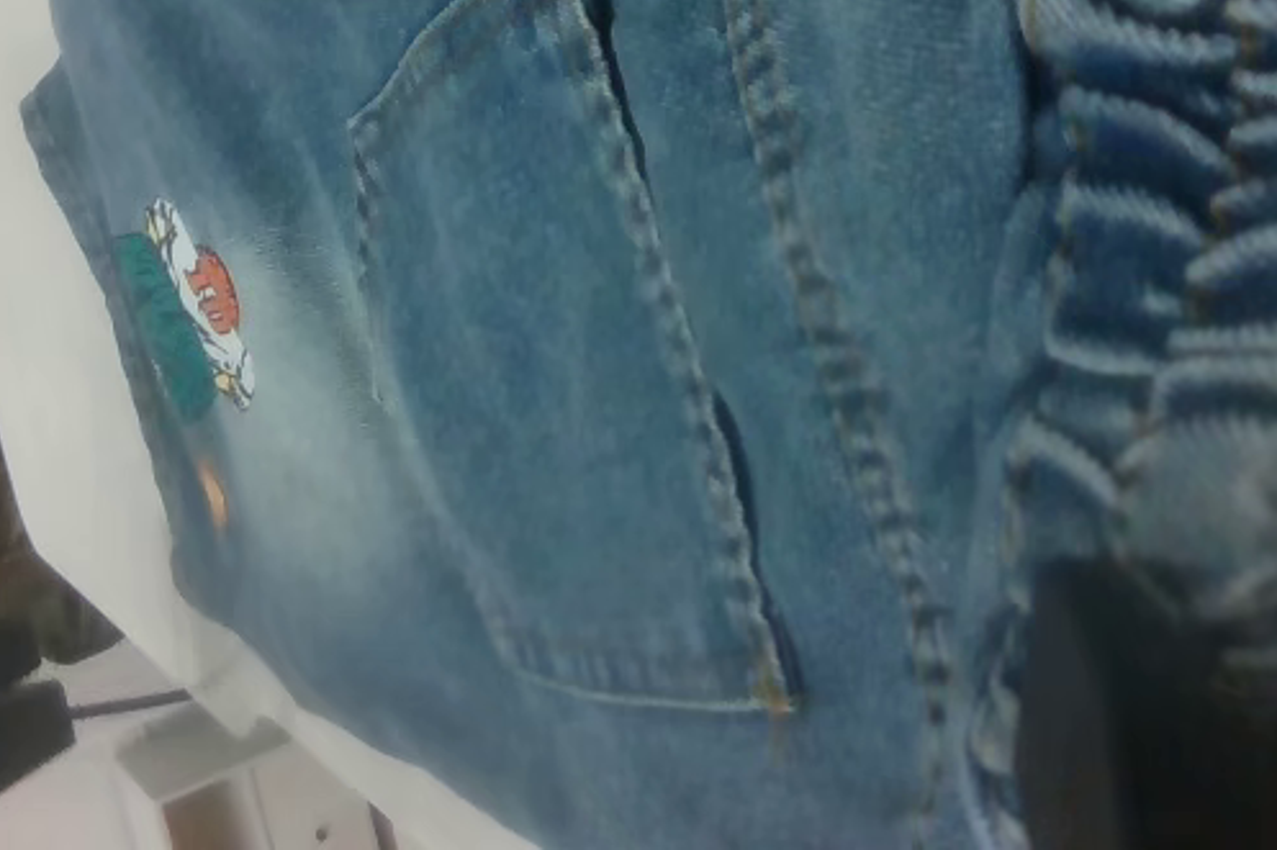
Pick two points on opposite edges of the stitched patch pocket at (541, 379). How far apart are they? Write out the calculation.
Physical size: about 12.1 cm
Endpoints: (428, 27), (645, 702)
Size in the image = sqrt((645 - 428)^2 + (702 - 27)^2) = 709 px
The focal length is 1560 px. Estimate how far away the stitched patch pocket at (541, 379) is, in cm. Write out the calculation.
Depth = focal length * physical size / size in the image = 1560 * 12.1 / 709 = 26.6 cm
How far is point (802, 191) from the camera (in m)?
0.19
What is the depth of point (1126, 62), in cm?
13.8
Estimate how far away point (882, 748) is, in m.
0.21
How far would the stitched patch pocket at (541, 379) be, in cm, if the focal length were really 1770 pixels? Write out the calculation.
Depth = focal length * physical size / size in the image = 1770 * 12.1 / 709 = 30.2 cm
